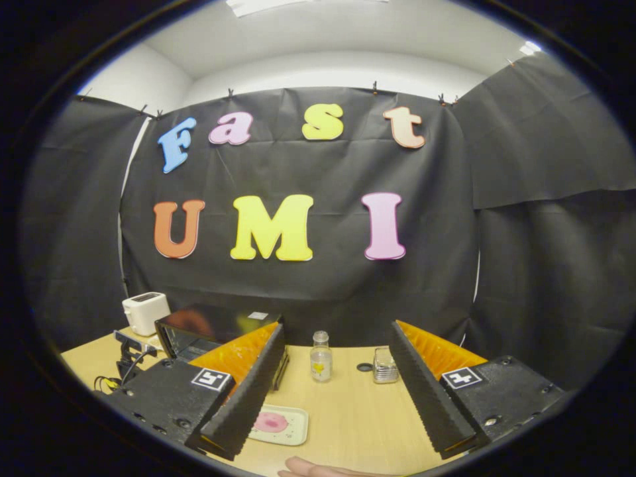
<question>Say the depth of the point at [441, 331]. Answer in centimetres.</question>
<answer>72.6</answer>
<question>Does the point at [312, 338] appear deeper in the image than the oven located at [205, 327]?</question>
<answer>yes</answer>
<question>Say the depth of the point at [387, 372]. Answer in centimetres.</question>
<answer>45.8</answer>
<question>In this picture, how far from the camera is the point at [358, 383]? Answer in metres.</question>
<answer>0.462</answer>
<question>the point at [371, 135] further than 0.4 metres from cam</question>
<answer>yes</answer>
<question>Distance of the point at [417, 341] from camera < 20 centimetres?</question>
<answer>yes</answer>
